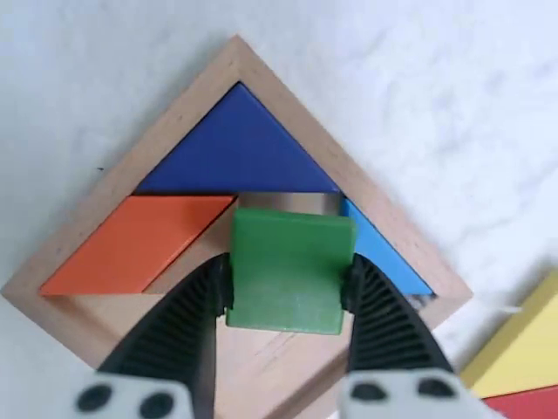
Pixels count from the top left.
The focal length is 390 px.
[request] What's the distance to the orange parallelogram at column 139, row 240 from the camera position? A rough figure will do.
[reply] 14 centimetres
[request] Now determine: pixel column 414, row 329 or the square wooden tray at column 187, row 96, which is farther from the camera?
[reply] the square wooden tray at column 187, row 96
[request] What is the distance between the camera and the dark blue triangle at column 237, row 144? A rough figure will do.
[reply] 14 centimetres
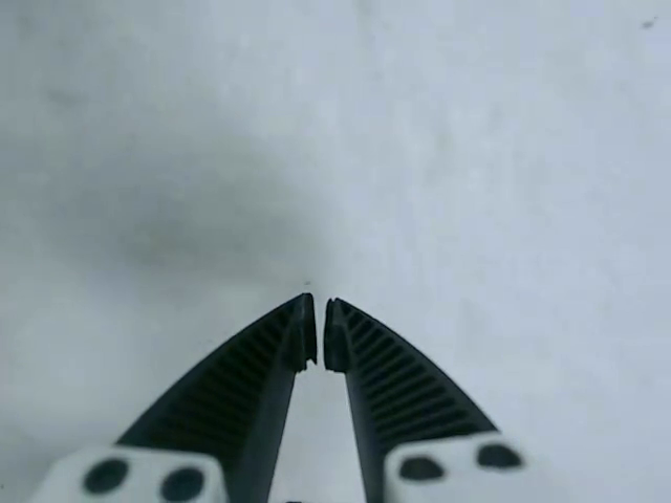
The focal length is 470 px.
[request] What's the distance to pixel column 94, row 328 from the camera position? A rough figure will do.
[reply] 16 centimetres
[request] Now determine: pixel column 510, row 452 or pixel column 80, row 327, which is farther from the camera?
[reply] pixel column 80, row 327
[request] What is the distance between the camera and pixel column 136, row 450? A rough figure will do.
[reply] 8 centimetres
